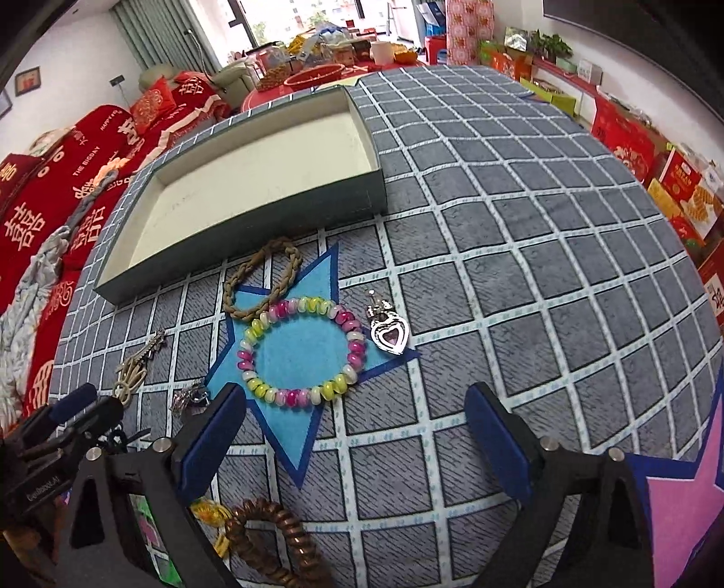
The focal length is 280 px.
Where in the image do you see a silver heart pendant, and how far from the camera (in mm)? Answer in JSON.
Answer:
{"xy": [388, 329], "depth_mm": 139}

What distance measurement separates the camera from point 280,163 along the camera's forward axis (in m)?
0.24

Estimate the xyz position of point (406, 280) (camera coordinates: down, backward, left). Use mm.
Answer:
(-16, -153, -29)

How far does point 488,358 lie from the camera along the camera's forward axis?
0.406ft

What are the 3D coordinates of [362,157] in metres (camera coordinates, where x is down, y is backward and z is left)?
(-0.131, -0.216, -0.007)

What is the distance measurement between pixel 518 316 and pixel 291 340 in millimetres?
124

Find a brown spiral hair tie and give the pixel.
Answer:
(276, 538)

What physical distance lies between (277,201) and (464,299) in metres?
0.12

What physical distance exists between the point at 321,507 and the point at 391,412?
59mm

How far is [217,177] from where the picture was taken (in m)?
0.26

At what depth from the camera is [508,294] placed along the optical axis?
0.441 ft

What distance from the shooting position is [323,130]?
0.26 m

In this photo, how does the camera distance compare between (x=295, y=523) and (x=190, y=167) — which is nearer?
(x=295, y=523)

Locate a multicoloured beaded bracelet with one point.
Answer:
(300, 350)

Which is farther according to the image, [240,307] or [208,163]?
[208,163]

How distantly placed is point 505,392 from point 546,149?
0.23m

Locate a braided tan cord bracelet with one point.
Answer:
(260, 281)

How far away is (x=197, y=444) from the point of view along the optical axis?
0.220 feet

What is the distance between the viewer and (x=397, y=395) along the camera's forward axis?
12.6cm

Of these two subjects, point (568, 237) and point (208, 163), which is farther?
point (208, 163)

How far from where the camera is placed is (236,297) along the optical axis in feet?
0.57
